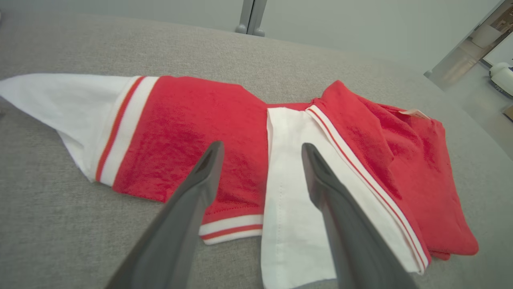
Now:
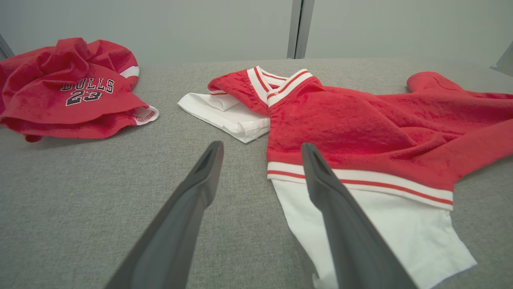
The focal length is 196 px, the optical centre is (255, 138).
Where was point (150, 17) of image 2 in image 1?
out of view
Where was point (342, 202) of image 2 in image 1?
on the gripper
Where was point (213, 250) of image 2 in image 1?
out of view
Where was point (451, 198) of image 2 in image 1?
hidden
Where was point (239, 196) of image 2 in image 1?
[102, 272]
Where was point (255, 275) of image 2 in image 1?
out of view
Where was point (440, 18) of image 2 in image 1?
[396, 16]
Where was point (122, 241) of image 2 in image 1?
out of view
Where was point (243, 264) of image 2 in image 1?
out of view
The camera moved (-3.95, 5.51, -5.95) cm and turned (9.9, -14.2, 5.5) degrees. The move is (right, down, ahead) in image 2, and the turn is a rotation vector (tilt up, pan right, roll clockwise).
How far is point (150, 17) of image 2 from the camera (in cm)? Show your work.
Same point in image 1: out of view, so can't triangulate
Estimated depth ≈ 62.6 cm
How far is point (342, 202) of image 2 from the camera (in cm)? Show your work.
Same point in image 1: it moves with the camera, so can't triangulate
Estimated depth ≈ 7.1 cm
